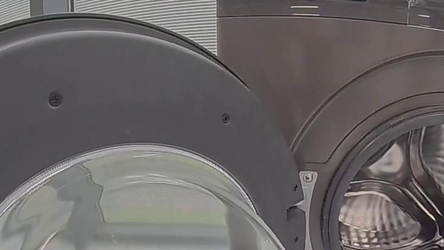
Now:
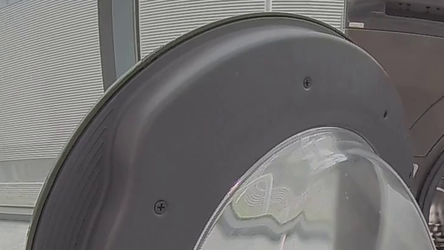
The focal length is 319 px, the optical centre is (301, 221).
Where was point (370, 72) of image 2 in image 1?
[186, 67]
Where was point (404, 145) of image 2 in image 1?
[269, 152]
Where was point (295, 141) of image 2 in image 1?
[56, 172]
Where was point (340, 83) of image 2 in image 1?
[124, 88]
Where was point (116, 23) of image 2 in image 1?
hidden
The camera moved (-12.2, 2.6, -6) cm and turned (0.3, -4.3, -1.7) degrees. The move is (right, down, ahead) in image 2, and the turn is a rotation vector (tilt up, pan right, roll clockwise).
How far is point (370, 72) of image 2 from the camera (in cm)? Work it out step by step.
Match in image 1: (186, 67)
Lens distortion: too large to triangulate
Estimated depth ≈ 26.5 cm
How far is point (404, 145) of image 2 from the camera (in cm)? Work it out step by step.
Match in image 1: (269, 152)
Lens distortion: small
Corrected for the turn = (269, 152) rotated by (-0.3, 4.3, 1.7) degrees = (295, 153)
Parallax in x = 295 - 404 = -109 px
Pixels from centre = 295 - 301 = -6 px
Depth = (focal length · move right - pixels from centre · move ahead) / parallax = (319 · (-12.2) - (-6) · (-6)) / (-109) = (-3891.8 - 36) / (-109) = -3927.8 / (-109) = 36.0 cm
